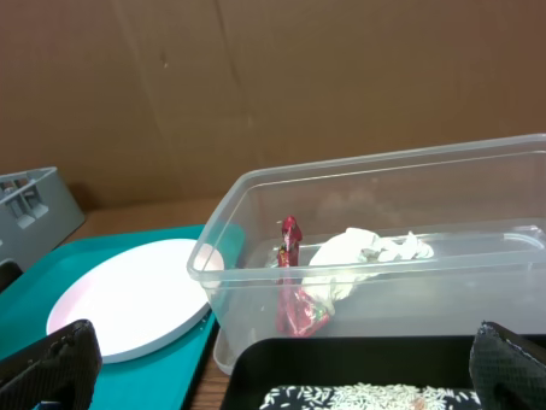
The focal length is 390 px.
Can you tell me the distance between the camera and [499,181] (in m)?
0.383

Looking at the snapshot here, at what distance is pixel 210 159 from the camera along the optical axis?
647 millimetres

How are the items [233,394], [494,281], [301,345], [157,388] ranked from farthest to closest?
[157,388]
[301,345]
[233,394]
[494,281]

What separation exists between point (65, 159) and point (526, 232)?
70.0 cm

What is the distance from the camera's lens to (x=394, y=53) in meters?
0.525

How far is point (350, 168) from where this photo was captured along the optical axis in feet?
1.340

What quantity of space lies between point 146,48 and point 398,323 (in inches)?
20.23

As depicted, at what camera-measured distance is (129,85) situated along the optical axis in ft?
1.986

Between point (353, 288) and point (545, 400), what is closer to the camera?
point (545, 400)

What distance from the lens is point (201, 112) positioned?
0.609m

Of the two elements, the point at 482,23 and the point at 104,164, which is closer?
the point at 482,23

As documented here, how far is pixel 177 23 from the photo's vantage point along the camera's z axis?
21.66 inches

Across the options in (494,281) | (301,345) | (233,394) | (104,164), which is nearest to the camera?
(494,281)

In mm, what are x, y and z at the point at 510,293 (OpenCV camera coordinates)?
(150, 56, 242)

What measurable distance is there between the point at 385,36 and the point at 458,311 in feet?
1.295

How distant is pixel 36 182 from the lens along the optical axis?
61.5 centimetres

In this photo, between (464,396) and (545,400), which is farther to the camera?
(464,396)

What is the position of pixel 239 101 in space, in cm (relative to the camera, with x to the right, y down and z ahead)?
(-5.1, -15.6, 59.1)

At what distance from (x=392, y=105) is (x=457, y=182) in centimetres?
20.4

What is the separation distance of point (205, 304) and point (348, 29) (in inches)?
15.63

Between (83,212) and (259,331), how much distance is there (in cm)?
55.9

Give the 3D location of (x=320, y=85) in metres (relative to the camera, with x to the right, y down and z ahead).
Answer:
(0.068, -0.173, 0.560)

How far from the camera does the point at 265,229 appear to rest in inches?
17.80
